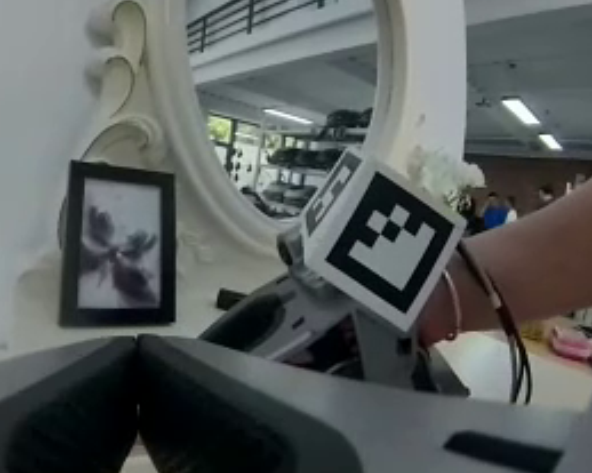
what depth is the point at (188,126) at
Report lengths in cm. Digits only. 35.4
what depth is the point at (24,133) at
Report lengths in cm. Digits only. 27.6
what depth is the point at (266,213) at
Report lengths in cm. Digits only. 50.7
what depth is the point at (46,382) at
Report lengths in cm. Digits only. 6.5
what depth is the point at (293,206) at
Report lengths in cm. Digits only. 55.1
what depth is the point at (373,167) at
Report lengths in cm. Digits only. 18.6
